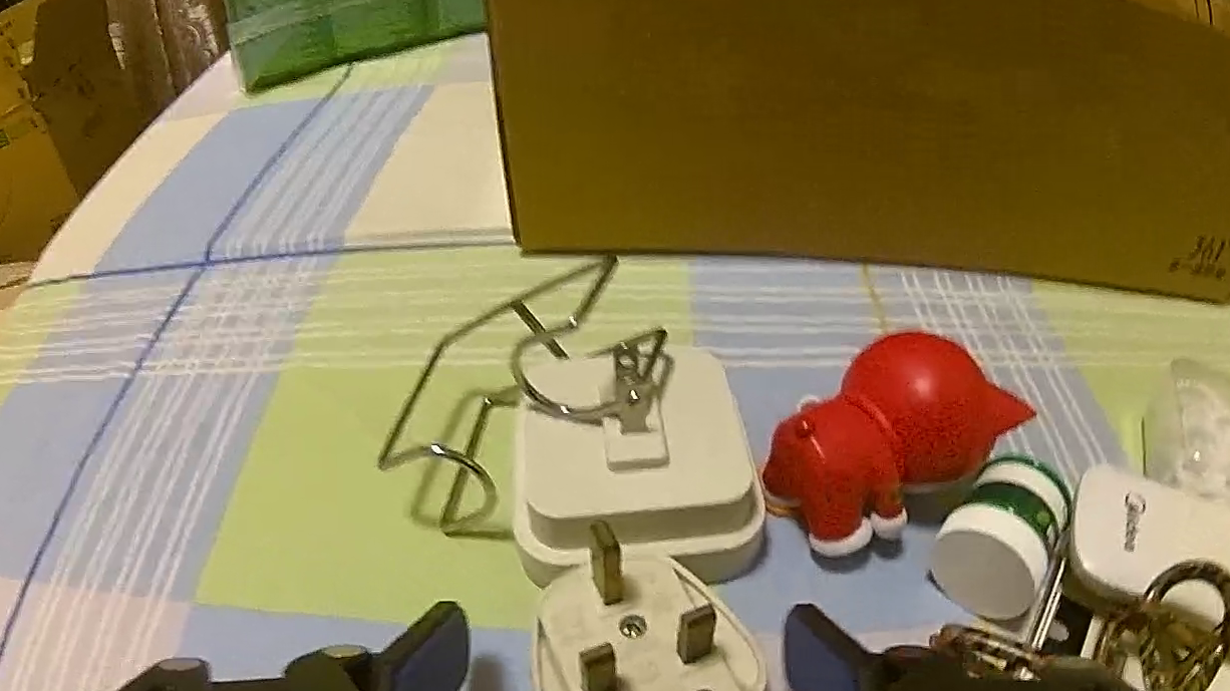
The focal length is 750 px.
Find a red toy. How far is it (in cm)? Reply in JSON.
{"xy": [912, 418], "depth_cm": 18.2}
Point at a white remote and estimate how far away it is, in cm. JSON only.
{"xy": [1136, 527], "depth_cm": 16.8}
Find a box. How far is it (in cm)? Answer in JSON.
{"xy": [734, 61], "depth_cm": 22.0}
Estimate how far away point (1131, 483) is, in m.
0.177
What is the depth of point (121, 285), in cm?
29.0
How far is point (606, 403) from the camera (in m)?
0.189
